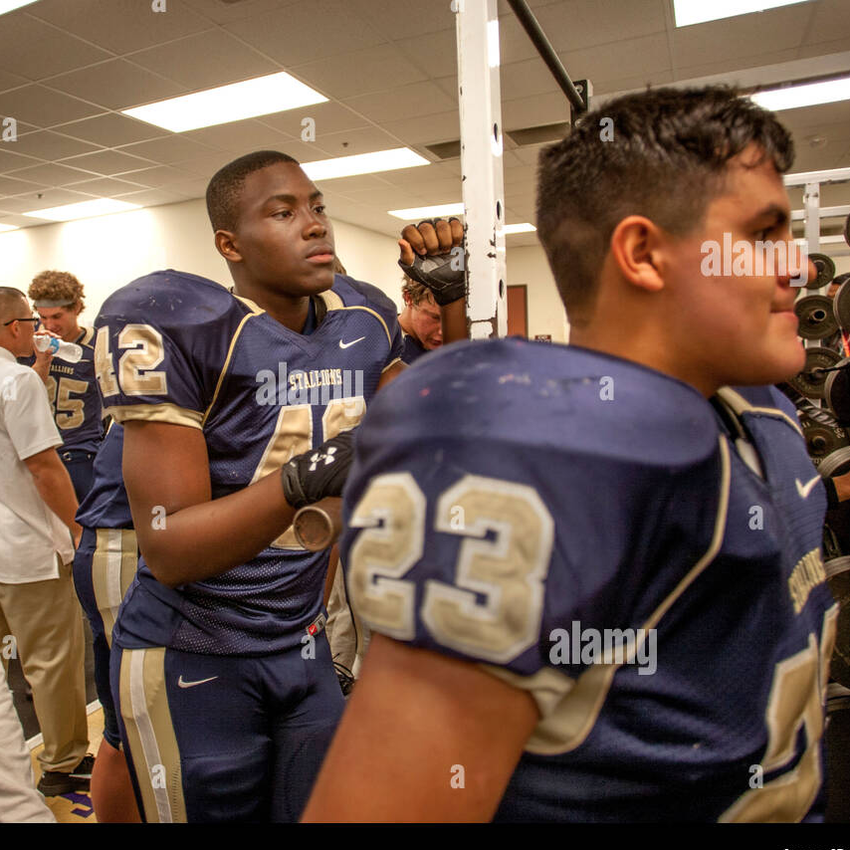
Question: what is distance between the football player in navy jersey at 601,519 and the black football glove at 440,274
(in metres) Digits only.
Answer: 0.736

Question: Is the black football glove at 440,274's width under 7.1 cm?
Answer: nope

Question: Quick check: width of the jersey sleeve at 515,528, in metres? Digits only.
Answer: 0.271

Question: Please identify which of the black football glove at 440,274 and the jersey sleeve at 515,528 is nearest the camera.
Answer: jersey sleeve

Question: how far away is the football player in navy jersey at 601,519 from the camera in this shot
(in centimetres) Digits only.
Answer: 70.4

